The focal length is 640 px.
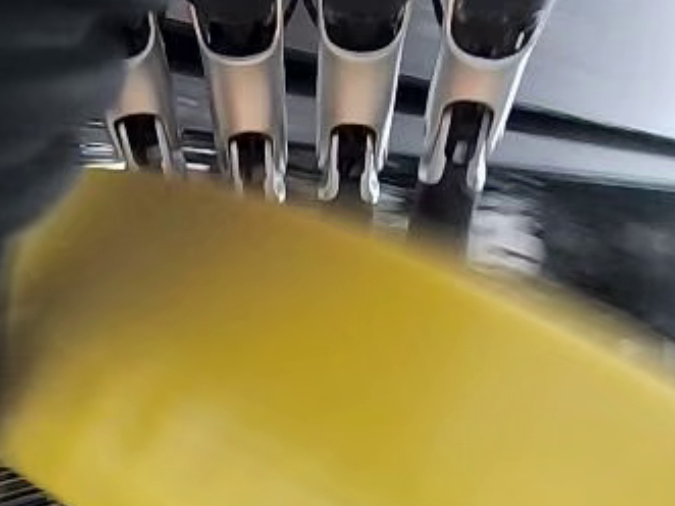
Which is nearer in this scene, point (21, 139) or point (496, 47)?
point (21, 139)

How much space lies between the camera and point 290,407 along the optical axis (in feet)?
0.295

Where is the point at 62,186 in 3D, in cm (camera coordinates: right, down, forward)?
(-2.9, -0.7, 6.6)

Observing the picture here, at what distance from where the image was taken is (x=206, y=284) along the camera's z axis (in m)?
0.086

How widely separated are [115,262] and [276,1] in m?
0.046

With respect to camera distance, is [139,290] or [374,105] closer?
[139,290]

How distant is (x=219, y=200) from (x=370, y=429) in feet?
0.122

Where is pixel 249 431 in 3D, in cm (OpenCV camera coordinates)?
(-1.3, 2.6, 9.2)

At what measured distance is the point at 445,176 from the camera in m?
0.150

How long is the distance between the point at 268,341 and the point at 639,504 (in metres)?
0.051

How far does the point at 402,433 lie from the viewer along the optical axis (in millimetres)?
87

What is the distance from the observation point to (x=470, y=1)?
0.092 metres

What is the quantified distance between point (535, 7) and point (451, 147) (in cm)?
4.7

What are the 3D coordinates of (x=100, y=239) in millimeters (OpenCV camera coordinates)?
(-34, -2, 91)

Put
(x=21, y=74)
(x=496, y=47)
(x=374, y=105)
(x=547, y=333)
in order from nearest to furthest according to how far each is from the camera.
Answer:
(x=21, y=74) → (x=547, y=333) → (x=496, y=47) → (x=374, y=105)

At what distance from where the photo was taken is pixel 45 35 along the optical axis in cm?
5.2

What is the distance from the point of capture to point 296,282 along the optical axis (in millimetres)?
83

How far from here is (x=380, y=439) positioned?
3.48 inches

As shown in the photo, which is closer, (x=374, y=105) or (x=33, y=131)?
(x=33, y=131)

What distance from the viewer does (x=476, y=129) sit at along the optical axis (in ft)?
0.454

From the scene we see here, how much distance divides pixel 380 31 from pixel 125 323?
72mm

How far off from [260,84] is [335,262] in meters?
0.064

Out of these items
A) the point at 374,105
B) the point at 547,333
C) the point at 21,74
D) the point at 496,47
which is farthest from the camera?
the point at 374,105
